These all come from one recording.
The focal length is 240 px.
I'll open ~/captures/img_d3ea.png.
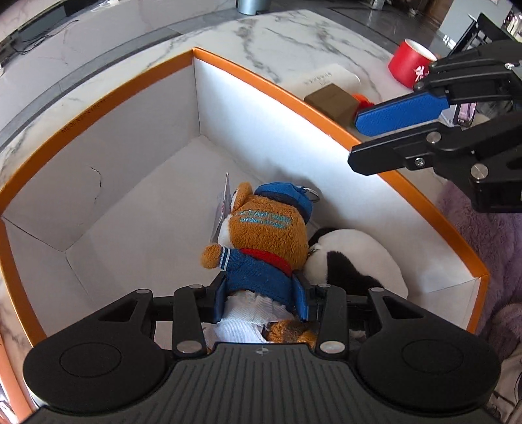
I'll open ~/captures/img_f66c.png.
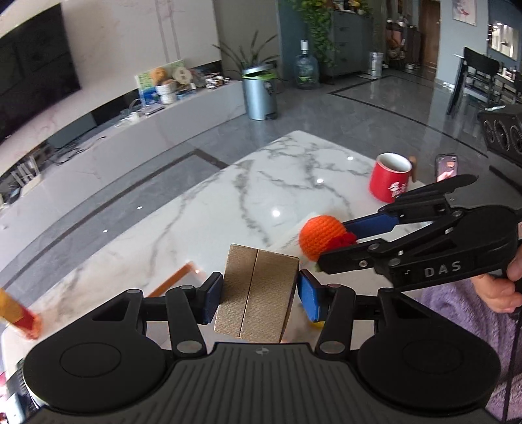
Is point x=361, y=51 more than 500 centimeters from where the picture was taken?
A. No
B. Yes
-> A
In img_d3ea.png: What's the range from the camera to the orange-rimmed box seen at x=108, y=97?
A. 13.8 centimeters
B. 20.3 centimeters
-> A
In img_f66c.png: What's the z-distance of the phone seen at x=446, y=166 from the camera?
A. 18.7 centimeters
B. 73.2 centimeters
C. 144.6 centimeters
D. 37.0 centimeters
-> D
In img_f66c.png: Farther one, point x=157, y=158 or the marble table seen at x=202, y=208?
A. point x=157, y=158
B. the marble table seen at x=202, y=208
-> A
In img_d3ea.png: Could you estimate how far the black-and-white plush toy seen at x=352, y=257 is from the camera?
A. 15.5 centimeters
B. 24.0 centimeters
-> A
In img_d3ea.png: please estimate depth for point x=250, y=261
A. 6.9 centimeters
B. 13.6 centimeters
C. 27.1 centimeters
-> B
